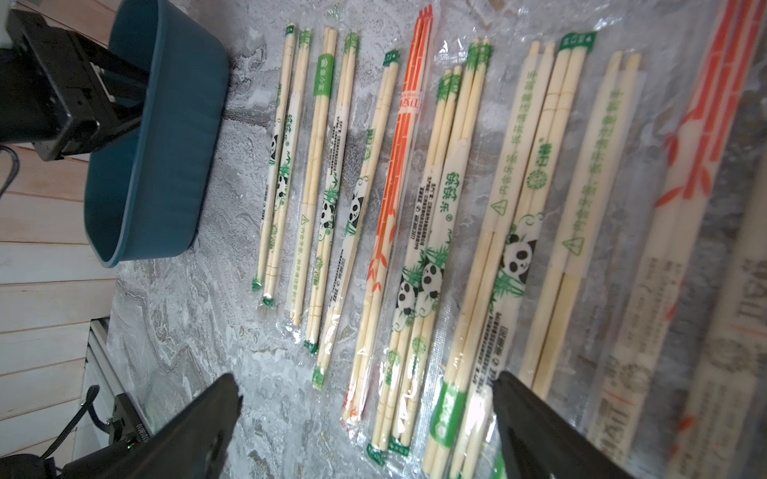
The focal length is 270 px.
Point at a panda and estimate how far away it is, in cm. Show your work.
Location: (432, 272)
Edges: (425, 315), (434, 264)
Size in pixels = √((434 − 425)² + (315 − 264)²) = 52 px
True size ≈ 2.6 cm
Depth = focal length × true size / size in pixels = 270 × 2.6 / 52 = 13.5 cm
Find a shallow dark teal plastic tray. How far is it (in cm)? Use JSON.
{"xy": [148, 175], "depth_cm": 23.3}
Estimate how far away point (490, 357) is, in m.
0.123
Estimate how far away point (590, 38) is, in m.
0.110
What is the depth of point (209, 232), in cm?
27.9
